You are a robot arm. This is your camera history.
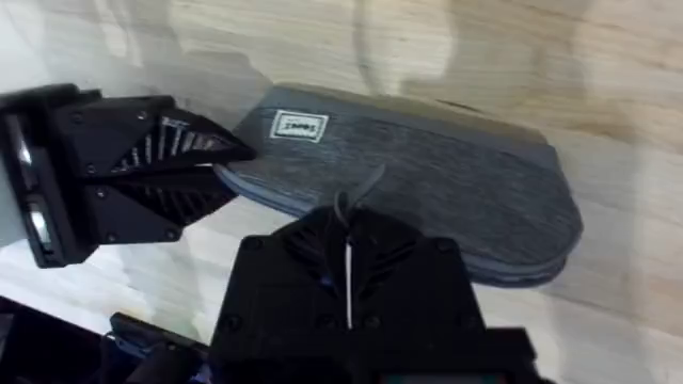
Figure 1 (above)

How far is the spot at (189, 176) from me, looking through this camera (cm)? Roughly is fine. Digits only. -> 25
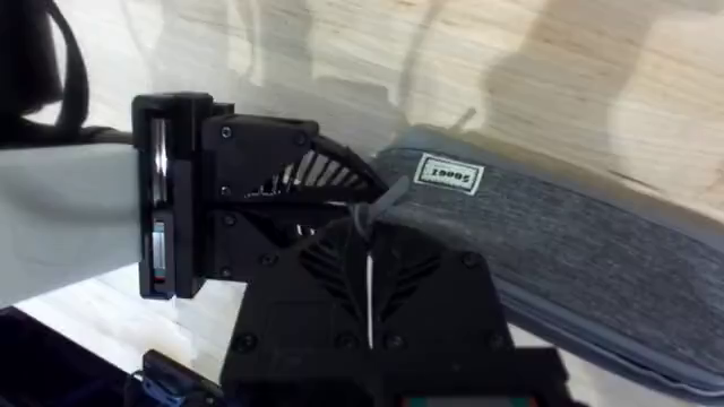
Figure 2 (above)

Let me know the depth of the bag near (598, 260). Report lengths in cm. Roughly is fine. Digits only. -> 21
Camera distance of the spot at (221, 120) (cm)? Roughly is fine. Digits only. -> 20
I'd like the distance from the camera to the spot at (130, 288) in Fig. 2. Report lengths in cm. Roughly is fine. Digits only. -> 46
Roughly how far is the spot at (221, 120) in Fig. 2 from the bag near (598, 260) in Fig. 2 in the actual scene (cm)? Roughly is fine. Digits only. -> 20
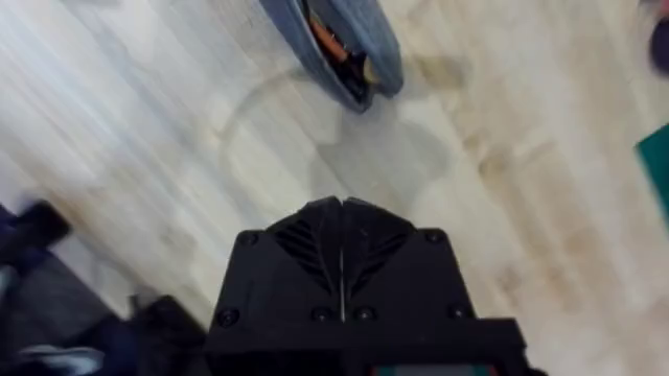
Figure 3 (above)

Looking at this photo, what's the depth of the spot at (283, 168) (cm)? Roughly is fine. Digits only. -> 42
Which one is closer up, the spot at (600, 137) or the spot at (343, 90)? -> spot at (343, 90)
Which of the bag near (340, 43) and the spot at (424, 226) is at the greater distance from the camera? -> spot at (424, 226)
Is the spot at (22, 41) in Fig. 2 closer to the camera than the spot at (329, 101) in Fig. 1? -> Yes.
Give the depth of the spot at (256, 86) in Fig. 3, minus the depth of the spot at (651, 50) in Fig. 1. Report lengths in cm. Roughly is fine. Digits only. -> 17
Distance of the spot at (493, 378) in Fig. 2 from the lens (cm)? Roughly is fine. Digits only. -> 10
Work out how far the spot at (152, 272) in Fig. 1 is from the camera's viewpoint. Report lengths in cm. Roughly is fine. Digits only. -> 46
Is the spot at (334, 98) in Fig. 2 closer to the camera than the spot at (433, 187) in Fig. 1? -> No.
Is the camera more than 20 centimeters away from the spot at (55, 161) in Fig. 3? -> Yes.
